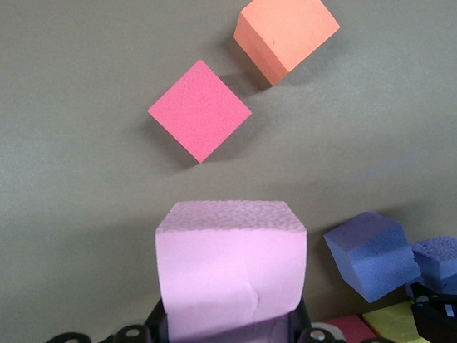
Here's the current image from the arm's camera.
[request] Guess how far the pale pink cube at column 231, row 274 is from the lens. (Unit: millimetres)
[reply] 128 millimetres
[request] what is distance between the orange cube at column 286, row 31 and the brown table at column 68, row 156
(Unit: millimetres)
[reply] 229 millimetres
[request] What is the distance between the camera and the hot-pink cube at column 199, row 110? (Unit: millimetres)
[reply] 261 millimetres
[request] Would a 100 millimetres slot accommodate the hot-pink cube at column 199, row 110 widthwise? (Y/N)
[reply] Y
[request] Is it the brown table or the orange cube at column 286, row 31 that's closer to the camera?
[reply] the orange cube
